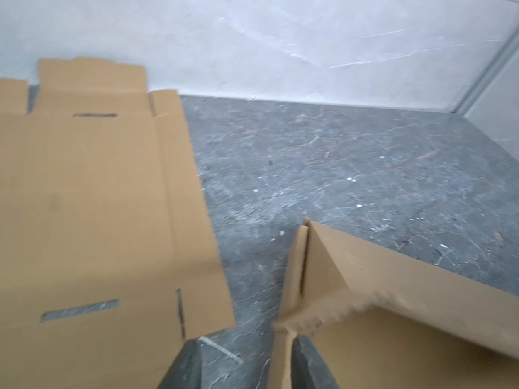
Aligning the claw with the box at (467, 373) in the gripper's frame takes 8.5 inches right and 6.9 inches down.
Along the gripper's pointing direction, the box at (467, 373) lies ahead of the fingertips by 4.1 inches.
